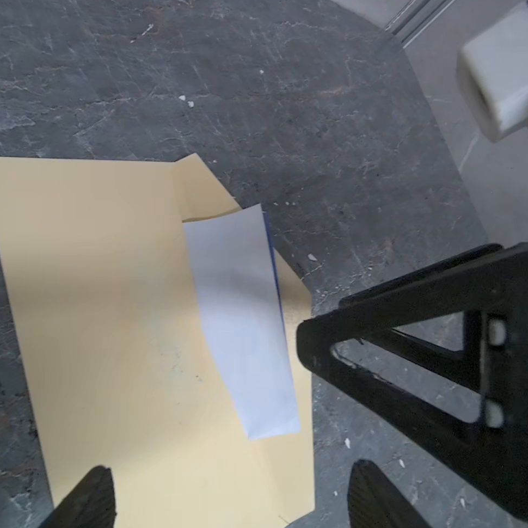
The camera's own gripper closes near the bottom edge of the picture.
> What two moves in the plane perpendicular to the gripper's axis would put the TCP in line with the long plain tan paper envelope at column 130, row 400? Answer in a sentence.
It's 0.050 m left and 0.044 m down.
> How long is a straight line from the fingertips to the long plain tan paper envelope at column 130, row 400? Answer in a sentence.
Distance is 0.102 m.
